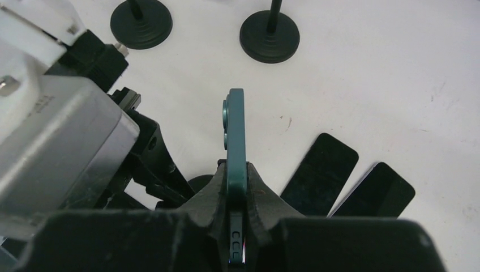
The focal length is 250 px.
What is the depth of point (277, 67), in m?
0.445
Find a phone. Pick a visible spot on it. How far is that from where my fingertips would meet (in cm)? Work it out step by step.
Where the fingertips would meet: pixel (238, 167), depth ≈ 14.9 cm
Phone: pixel (315, 184), depth ≈ 37.2 cm
Ahead = object depth − fingertip depth = 37.2 − 14.9 = 22.3 cm
Right of the fingertips ≈ 11.6 cm
Down from the fingertips ≈ 5.3 cm
Total distance = √(ahead² + right² + down²) = √(22.3² + 11.6² + 5.3²) = 25.7 cm
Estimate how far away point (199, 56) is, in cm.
44.8
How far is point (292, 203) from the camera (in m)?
0.362
